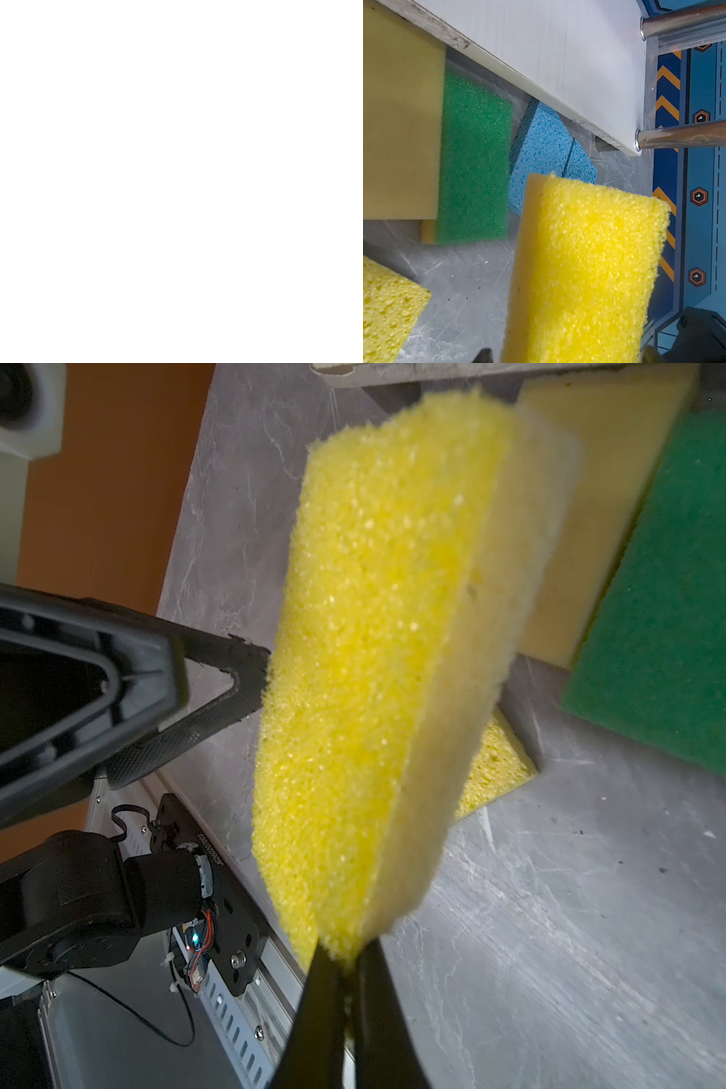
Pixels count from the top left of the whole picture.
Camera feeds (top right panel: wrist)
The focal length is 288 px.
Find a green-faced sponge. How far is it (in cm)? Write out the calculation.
Location: (474, 161)
Edges: (462, 242), (486, 90)
Span in pixels = √((486 − 462)² + (242 − 90)²) = 154 px
Physical span ≈ 11.4 cm
Depth = focal length × physical span ÷ span in pixels = 288 × 11.4 ÷ 154 = 21.3 cm
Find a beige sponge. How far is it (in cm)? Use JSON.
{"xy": [373, 125], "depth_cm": 16.1}
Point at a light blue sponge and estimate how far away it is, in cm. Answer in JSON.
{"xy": [546, 148], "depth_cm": 31.6}
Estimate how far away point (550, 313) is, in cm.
10.6
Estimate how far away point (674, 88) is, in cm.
81.2
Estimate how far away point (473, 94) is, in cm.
22.2
